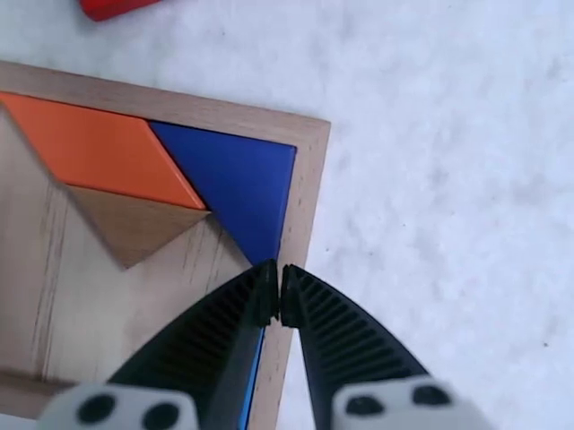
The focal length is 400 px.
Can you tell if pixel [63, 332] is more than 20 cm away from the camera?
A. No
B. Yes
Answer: A.
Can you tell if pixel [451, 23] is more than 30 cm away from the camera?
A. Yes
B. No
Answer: B.
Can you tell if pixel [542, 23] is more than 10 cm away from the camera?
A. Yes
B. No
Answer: A.
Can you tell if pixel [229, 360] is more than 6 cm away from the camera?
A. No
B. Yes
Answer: B.
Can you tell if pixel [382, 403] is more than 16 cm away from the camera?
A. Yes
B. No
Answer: B.
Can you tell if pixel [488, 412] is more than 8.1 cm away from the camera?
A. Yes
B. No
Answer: A.
